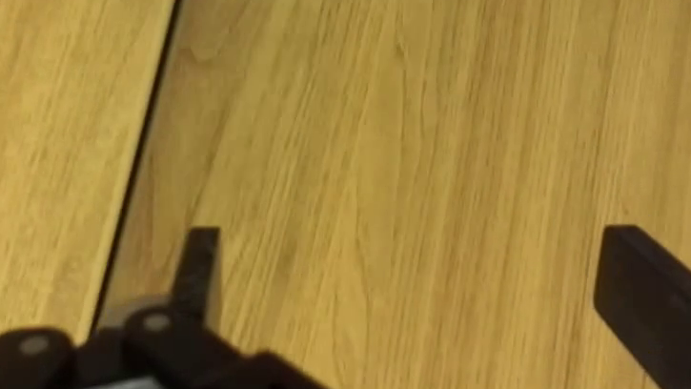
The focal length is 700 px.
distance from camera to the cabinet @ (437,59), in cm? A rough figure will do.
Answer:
32
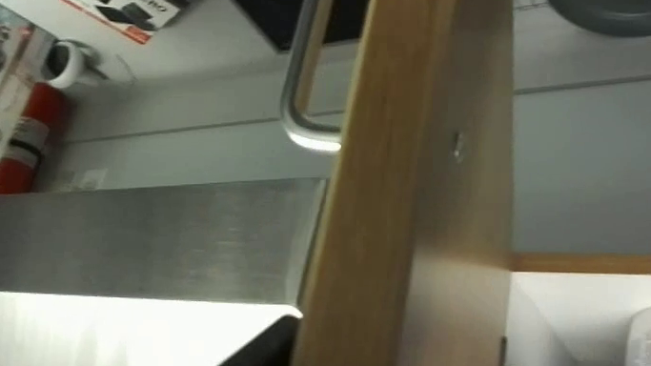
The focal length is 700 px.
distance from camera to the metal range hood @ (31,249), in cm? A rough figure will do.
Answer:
47
